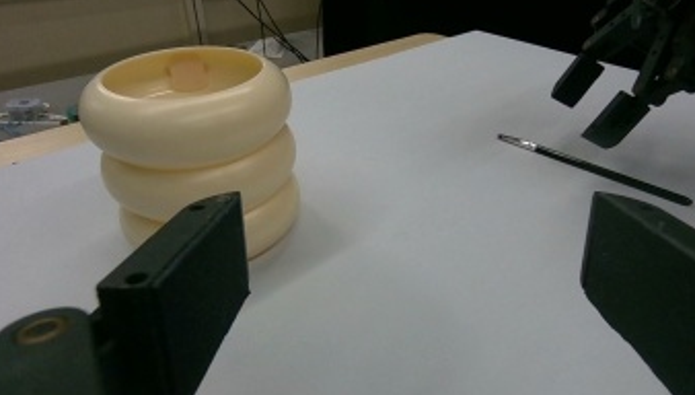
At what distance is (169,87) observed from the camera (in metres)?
0.27

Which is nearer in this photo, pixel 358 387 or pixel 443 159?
pixel 358 387

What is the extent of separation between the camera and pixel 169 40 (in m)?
1.57

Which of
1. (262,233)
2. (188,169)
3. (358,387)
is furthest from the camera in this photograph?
(262,233)

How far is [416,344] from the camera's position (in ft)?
0.69

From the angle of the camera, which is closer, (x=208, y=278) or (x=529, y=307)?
(x=208, y=278)

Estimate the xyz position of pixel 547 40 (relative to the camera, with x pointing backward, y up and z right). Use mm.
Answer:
(-1001, 368, 470)

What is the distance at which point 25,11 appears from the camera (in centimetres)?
131.7

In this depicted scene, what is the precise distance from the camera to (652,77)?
264mm

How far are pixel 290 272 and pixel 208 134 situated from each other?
3.52 inches

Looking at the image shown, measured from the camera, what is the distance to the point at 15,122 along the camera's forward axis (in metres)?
1.95

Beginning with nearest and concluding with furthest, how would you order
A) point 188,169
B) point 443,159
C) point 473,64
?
1. point 188,169
2. point 443,159
3. point 473,64

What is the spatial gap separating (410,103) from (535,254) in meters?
0.23

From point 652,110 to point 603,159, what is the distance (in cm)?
14.1

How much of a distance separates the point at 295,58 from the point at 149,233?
1728mm

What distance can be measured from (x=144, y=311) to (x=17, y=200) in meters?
0.31

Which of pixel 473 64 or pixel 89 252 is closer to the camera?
pixel 89 252

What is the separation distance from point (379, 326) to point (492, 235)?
102 mm

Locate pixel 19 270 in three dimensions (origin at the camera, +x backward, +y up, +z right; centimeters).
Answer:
(-25.7, -4.0, -17.8)

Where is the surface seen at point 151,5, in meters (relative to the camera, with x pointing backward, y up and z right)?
(-1.485, 0.629, -0.639)

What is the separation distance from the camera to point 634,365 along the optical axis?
198 mm

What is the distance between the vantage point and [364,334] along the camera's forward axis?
0.707ft

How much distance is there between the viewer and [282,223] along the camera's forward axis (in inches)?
10.27
